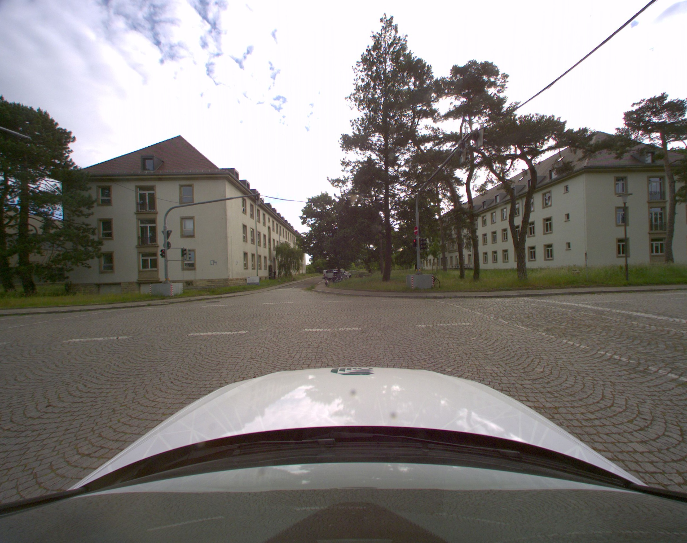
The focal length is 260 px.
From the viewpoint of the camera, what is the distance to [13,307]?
1422cm

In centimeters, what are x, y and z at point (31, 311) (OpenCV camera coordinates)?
(-1648, 213, 1337)

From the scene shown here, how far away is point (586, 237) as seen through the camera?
2922cm

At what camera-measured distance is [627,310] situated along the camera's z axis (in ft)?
26.2

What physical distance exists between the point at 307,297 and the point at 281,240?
41.2 meters

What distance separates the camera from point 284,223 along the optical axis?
6401 centimetres

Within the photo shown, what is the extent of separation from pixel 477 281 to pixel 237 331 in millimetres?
18419

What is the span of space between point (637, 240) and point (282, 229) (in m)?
54.0

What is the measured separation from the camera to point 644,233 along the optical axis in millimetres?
29224

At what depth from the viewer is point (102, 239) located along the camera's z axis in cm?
2688

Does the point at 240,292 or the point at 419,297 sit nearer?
the point at 419,297

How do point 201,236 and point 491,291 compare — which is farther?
point 201,236

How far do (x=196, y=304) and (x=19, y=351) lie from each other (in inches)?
332

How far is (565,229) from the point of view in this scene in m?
31.9

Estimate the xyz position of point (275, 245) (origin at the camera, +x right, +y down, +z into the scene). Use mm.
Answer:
(-13763, -4514, 48458)

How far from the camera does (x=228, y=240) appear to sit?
91.0 feet

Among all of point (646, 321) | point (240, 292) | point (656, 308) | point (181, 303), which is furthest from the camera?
point (240, 292)

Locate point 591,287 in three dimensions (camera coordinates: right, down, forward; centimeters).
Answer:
(1419, 100, 1497)

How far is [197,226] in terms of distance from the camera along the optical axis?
2731 centimetres

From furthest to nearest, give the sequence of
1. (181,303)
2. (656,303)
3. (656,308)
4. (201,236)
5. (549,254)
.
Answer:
(549,254) > (201,236) > (181,303) > (656,303) > (656,308)

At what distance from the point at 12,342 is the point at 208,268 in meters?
21.7

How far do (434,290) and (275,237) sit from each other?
38478 millimetres

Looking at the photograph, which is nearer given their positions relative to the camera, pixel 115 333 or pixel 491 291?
pixel 115 333
